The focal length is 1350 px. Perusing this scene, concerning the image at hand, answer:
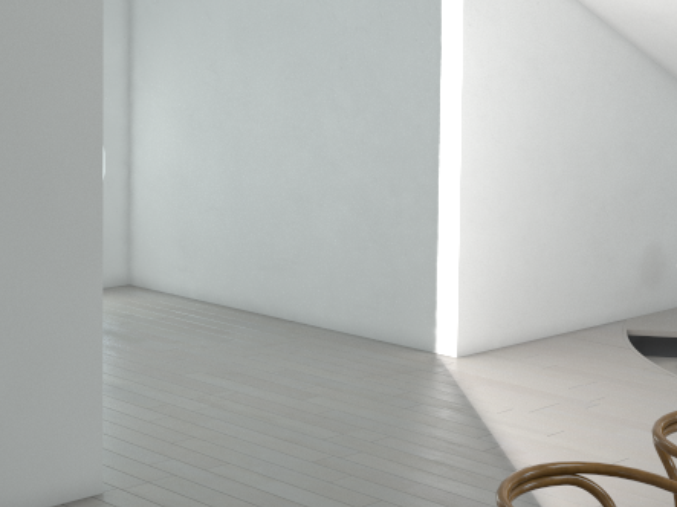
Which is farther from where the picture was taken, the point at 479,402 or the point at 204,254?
the point at 204,254

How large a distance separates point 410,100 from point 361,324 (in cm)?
148

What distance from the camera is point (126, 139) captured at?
10.3m

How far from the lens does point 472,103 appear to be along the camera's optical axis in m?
7.86

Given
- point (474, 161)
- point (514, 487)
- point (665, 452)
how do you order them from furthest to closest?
point (474, 161), point (665, 452), point (514, 487)

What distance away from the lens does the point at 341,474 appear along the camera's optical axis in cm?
586

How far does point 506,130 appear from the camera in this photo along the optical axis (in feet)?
26.5

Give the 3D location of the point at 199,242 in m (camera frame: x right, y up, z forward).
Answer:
(-0.98, 0.09, 9.77)

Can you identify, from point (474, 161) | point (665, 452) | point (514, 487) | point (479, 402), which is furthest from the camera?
point (474, 161)

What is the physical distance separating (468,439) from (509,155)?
2.33 meters

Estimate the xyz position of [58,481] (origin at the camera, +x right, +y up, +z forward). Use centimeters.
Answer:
(-108, -88, 552)

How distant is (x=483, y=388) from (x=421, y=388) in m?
0.33

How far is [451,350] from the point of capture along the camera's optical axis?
26.4 feet

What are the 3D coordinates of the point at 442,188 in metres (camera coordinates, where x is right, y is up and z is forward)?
(0.61, 0.38, 7.97)

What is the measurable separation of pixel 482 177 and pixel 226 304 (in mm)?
2413

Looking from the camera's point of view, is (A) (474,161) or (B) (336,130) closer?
(A) (474,161)

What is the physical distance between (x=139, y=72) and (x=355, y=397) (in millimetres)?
3988

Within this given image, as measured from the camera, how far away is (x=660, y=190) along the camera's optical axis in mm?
9270

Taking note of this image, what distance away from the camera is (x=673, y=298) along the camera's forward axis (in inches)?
375

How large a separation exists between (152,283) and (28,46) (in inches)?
203

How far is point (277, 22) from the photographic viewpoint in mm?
8931

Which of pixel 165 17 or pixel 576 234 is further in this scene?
pixel 165 17

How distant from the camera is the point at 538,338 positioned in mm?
8516
